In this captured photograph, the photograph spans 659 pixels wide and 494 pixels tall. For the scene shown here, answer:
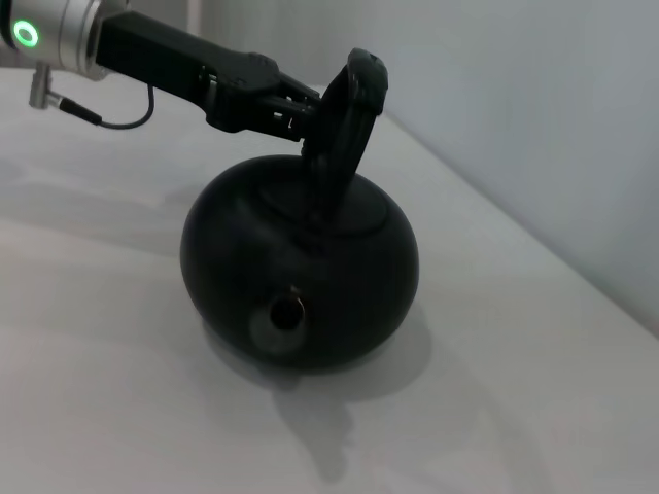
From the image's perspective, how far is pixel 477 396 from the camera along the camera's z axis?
341 mm

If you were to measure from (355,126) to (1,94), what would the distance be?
468 mm

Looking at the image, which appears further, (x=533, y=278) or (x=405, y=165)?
(x=405, y=165)

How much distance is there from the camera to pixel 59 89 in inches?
25.32

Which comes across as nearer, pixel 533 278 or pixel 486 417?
pixel 486 417

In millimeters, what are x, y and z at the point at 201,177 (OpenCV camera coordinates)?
(-112, -59, 517)

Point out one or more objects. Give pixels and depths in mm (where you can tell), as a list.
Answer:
- teapot (298, 274): 289 mm
- handle (350, 114)

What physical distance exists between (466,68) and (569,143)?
5.89 inches

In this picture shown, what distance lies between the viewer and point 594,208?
46.6cm

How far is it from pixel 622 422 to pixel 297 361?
0.182 meters

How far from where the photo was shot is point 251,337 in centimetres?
29.8

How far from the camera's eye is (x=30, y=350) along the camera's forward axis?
1.051ft

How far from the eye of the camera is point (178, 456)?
279mm

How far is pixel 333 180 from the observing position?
0.979 ft

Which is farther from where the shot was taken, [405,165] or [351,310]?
[405,165]

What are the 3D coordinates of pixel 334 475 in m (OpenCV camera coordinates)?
(-0.001, 0.103, 0.283)

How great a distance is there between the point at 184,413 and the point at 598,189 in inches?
13.14

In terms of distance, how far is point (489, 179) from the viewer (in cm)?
57.3
